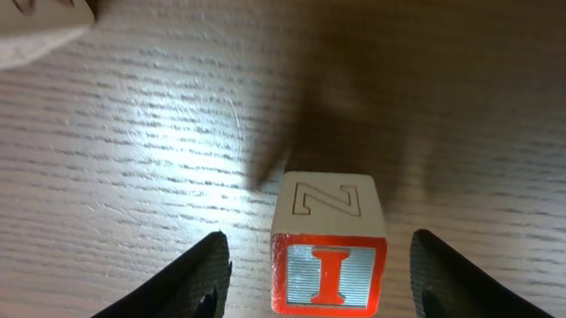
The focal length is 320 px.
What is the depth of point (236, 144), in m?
0.10
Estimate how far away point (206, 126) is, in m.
0.10
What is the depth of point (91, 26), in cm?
8.8
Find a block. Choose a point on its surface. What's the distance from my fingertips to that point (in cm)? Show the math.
Where the fingertips would meet: pixel (314, 256), depth ≈ 9.5 cm
Block: pixel (328, 225), depth ≈ 8.0 cm
Forward = object depth - fingertip depth = 8.0 - 9.5 = -1.5 cm
Right of the fingertips ≈ 0.4 cm
Down from the fingertips ≈ -1.3 cm
Total distance = √(forward² + right² + down²) = √((-1.5)² + 0.4² + (-1.3)²) = 2.0 cm
